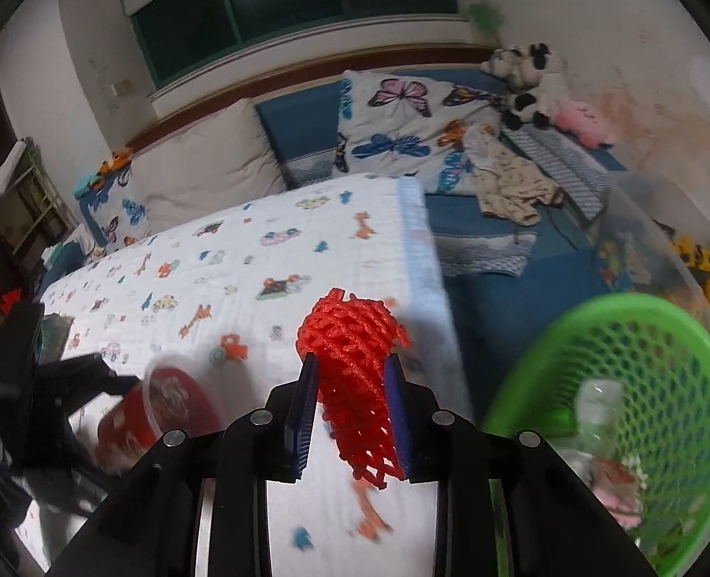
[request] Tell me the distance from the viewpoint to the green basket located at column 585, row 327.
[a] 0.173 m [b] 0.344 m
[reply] [a] 0.173 m
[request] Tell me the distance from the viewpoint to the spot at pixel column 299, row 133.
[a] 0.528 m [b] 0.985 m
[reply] [b] 0.985 m
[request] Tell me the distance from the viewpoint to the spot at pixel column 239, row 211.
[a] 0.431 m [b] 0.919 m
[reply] [a] 0.431 m
